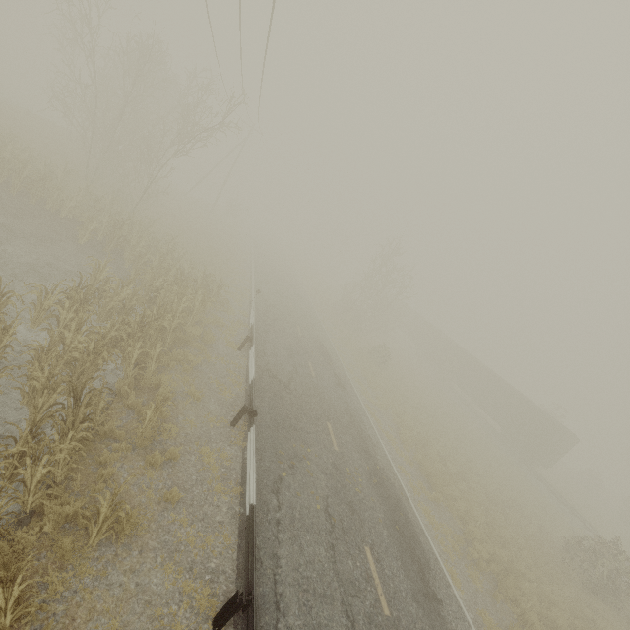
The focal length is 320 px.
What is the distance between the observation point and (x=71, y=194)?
606 inches

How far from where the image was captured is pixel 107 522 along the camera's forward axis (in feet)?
17.0

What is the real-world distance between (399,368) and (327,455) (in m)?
22.2

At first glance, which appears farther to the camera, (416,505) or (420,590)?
(416,505)

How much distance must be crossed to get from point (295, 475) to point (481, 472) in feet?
57.6

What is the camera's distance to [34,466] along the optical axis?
5070 millimetres

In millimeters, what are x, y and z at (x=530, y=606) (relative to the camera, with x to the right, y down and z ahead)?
(7772, 10547, 11383)

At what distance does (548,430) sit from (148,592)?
110 ft

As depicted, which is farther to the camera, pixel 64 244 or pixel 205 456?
pixel 64 244

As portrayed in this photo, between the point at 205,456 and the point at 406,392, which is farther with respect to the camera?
the point at 406,392

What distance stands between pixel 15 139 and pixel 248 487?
883 inches

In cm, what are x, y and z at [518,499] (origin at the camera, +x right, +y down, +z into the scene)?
(1309, 1188, 2028)

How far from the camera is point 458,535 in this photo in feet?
40.2

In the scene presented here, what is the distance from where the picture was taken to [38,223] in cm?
1352

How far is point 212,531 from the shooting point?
6801mm

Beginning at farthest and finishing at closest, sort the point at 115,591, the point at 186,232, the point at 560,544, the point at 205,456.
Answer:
the point at 186,232 → the point at 560,544 → the point at 205,456 → the point at 115,591

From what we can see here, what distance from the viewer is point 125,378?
9031mm

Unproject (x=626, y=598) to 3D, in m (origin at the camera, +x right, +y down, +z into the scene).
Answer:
(14.98, 13.66, 15.15)

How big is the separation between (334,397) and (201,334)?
23.6 feet

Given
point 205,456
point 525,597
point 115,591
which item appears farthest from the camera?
point 525,597

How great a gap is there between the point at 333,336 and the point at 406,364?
12.5 meters

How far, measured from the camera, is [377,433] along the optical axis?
15.9m

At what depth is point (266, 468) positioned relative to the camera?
909 cm
